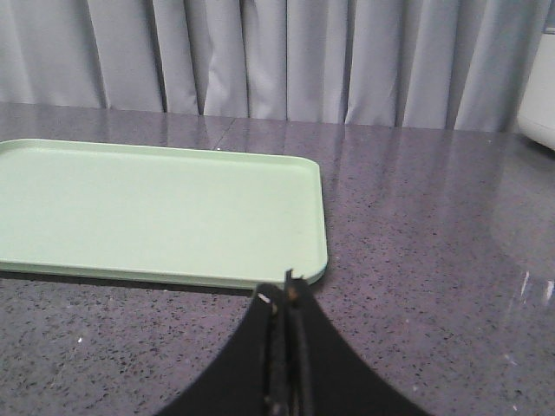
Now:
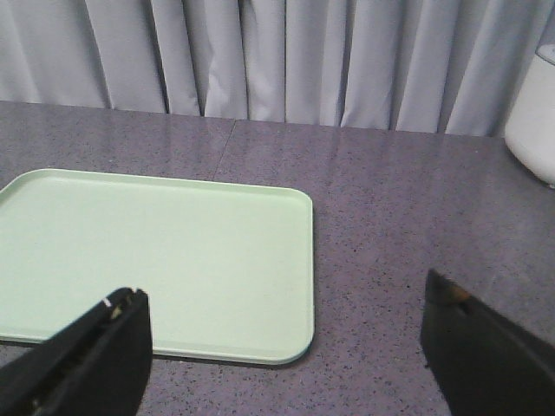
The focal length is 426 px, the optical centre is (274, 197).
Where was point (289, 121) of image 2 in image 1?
[291, 119]
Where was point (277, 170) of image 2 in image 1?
[279, 149]
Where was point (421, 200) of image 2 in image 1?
[438, 172]
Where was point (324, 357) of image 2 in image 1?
[342, 289]
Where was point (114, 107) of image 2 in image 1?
[110, 106]
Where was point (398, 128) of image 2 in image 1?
[405, 125]
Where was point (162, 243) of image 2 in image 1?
[151, 196]
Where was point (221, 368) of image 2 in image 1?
[215, 297]
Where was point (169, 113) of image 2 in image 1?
[167, 111]
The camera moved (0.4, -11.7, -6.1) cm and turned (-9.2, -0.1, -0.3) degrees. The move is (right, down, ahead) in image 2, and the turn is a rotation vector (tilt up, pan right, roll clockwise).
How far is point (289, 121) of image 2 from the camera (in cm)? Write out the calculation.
In image 1: (291, 119)
Lens distortion: small
With the camera's turn undone = (291, 119) rotated by (9.2, 0.1, 0.3) degrees = (293, 46)
Shift in y = 46 - 121 = -75 px
Pixels from centre = 46 - 197 = -151 px
Depth = (focal length * move down - pixels from centre * move ahead) / shift = (426 * (-11.7) - (-151) * (-6.1)) / (-75) = (-4984.2 - 921.1) / (-75) = -5905.3 / (-75) = 78.7 cm
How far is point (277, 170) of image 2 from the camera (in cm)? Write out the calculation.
In image 1: (279, 149)
Lens distortion: small
With the camera's turn undone = (279, 149) rotated by (9.2, 0.1, 0.3) degrees = (280, 78)
Shift in y = 78 - 170 = -92 px
Pixels from centre = 78 - 197 = -119 px
Depth = (focal length * move down - pixels from centre * move ahead) / shift = (426 * (-11.7) - (-119) * (-6.1)) / (-92) = (-4984.2 - 725.9) / (-92) = -5710.1 / (-92) = 62.1 cm
